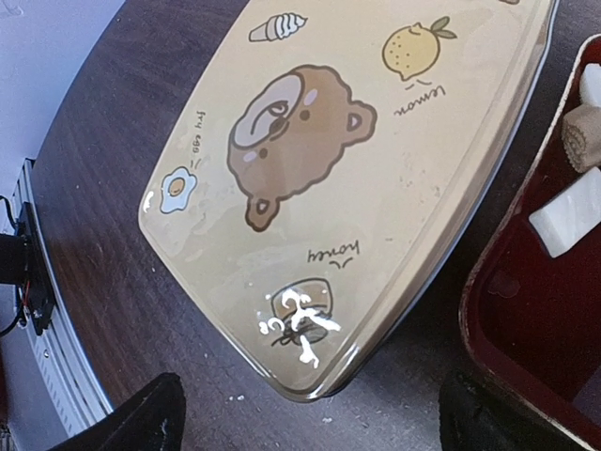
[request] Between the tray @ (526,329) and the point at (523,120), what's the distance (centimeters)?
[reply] approx 9 centimeters
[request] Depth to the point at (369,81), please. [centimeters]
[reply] It's 9 centimeters away.
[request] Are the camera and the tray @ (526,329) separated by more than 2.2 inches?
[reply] Yes.
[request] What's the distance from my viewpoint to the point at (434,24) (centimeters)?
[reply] Roughly 8 centimeters from the viewpoint.
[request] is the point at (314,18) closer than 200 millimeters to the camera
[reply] Yes.
